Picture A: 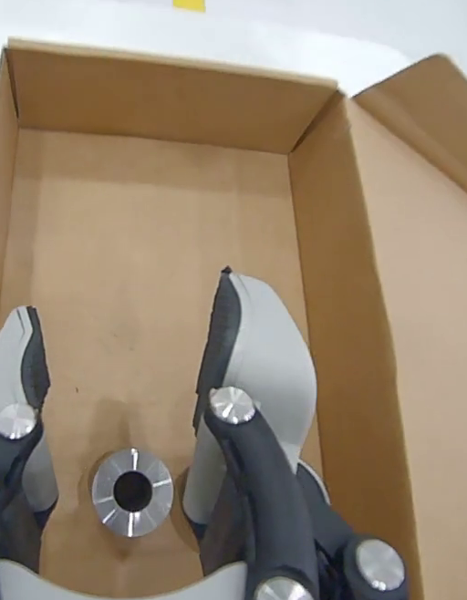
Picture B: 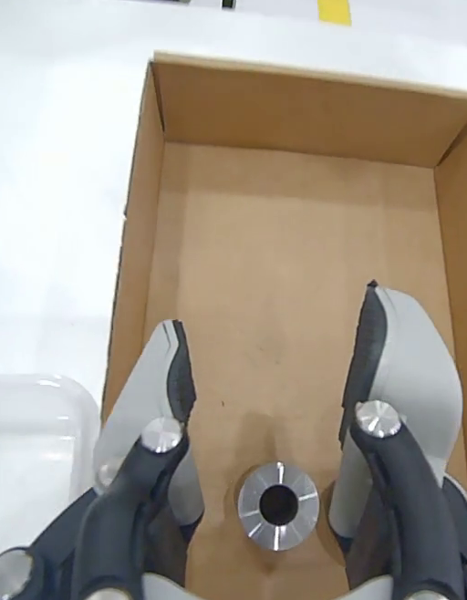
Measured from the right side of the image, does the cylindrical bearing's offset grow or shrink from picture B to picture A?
grow
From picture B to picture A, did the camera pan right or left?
right
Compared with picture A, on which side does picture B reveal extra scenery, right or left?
left
